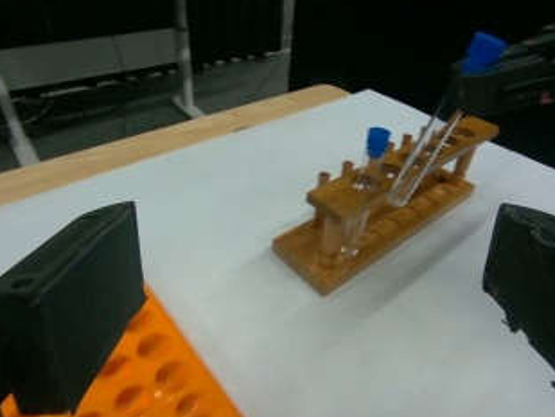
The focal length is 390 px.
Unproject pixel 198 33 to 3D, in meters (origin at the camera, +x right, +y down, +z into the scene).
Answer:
(-0.465, -1.029, 2.280)

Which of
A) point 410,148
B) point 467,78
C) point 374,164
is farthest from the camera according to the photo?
point 410,148

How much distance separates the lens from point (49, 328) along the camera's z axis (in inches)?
2.49

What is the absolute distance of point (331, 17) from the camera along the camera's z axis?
1372mm

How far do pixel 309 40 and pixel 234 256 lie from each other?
4.465ft

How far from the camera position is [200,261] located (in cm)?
34.1

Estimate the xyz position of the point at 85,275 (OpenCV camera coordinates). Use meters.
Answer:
(-0.036, 0.013, 0.073)

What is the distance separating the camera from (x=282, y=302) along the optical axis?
12.27 inches

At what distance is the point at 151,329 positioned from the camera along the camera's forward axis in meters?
0.230

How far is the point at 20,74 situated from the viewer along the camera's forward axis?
4.870ft

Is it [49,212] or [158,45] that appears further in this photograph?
[158,45]

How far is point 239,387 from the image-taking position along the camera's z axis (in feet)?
0.837

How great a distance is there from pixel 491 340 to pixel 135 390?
254mm

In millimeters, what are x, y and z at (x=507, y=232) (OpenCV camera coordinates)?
(50, 5, 84)

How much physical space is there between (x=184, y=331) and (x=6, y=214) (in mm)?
226

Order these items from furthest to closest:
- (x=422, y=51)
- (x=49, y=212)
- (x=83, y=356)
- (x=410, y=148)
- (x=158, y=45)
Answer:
(x=158, y=45) → (x=422, y=51) → (x=49, y=212) → (x=410, y=148) → (x=83, y=356)

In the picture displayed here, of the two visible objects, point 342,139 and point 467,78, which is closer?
point 467,78

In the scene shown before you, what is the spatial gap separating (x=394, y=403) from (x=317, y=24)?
4.738ft

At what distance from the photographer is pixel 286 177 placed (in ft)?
1.485

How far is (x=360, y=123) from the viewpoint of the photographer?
1.882 ft

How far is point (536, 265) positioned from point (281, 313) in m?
0.242

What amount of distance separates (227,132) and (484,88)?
1.341ft

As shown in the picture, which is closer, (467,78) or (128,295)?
(128,295)
